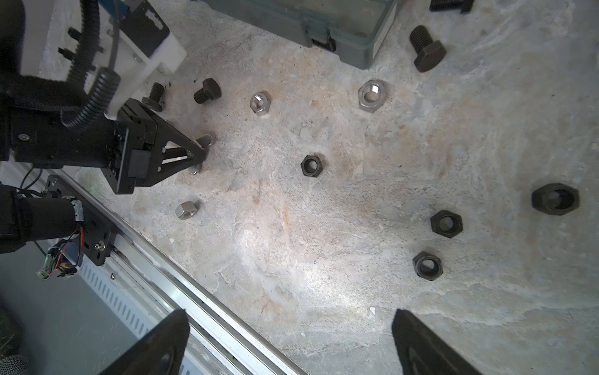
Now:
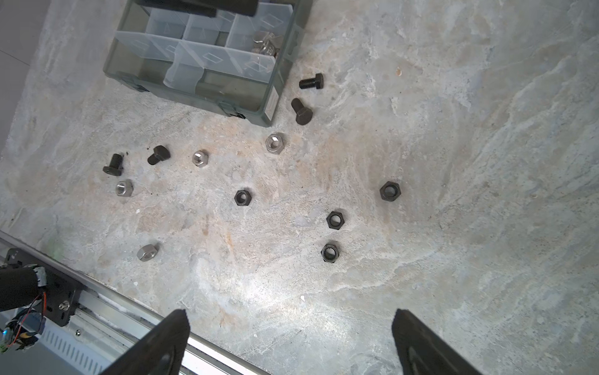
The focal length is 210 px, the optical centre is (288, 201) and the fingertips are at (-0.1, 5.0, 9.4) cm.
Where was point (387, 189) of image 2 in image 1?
[551, 194]
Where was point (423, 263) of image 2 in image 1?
[579, 316]
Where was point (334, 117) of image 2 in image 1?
[479, 66]
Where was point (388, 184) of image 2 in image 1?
[557, 188]
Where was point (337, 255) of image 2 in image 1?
[438, 270]
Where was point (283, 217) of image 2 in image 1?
[364, 202]
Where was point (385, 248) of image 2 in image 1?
[518, 278]
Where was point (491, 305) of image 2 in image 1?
out of view
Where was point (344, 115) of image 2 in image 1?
[498, 62]
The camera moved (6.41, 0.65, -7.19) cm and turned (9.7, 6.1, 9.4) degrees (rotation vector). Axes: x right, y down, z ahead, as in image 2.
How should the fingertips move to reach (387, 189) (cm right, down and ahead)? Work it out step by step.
Match in image 1: (551, 194)
Lens distortion: small
Corrected for the turn = (551, 194) rotated by (-9.7, -6.1, -9.4) degrees = (497, 192)
Parallax in x = 497 - 387 = 110 px
Pixels from centre = 497 - 288 = 209 px
Depth = (focal length * move right - pixels from centre * move ahead) / parallax = (210 * 6.41 - 209 * (-7.19)) / 110 = (1346.1 - (-1502.71)) / 110 = 2848.81 / 110 = 25.9 cm
Right of the camera = (x - centre x) * depth / focal length = (387 - 288) * 25.9 / 210 = 12.2 cm
Down from the camera = (y - centre y) * depth / focal length = (189 - 201) * 25.9 / 210 = -1.5 cm
From the fingertips = (right, down, depth) - fingertips = (12.2, -1.5, 25.9) - (-0.1, 5.0, 9.4) = (12.3, -6.5, 16.5) cm
Between the fingers? no
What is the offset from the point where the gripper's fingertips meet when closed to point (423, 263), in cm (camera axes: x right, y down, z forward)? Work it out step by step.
Match in image 1: (579, 316)
Lens distortion: small
Corrected for the turn = (579, 316) rotated by (-9.7, -6.1, -9.4) degrees = (558, 299)
Parallax in x = 558 - 423 = 135 px
Pixels from centre = 558 - 288 = 270 px
Depth = (focal length * move right - pixels from centre * move ahead) / parallax = (210 * 6.41 - 270 * (-7.19)) / 135 = (1346.1 - (-1941.3)) / 135 = 3287.4 / 135 = 24.4 cm
Right of the camera ~ 15.7 cm
Down from the camera ~ 6.7 cm
From the fingertips = (right, down, depth) - fingertips = (15.7, 6.7, 24.4) - (-0.1, 5.0, 9.4) = (15.8, 1.7, 15.0) cm
Between the fingers? no
